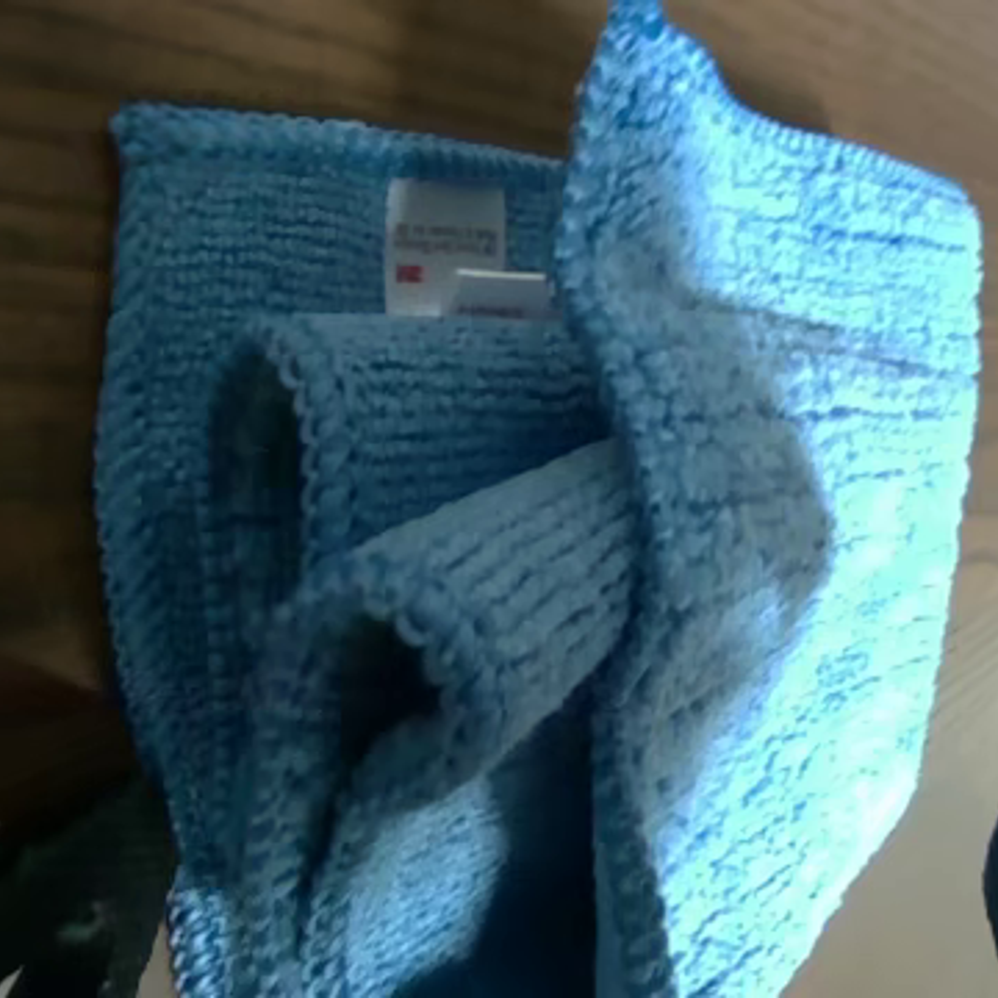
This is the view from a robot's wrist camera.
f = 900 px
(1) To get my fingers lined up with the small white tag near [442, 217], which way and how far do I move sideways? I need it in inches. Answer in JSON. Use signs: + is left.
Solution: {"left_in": 0.6}
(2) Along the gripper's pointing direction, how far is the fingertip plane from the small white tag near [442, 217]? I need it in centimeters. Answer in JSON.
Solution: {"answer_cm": 4.9}
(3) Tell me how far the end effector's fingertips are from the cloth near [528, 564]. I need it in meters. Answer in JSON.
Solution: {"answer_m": 0.036}
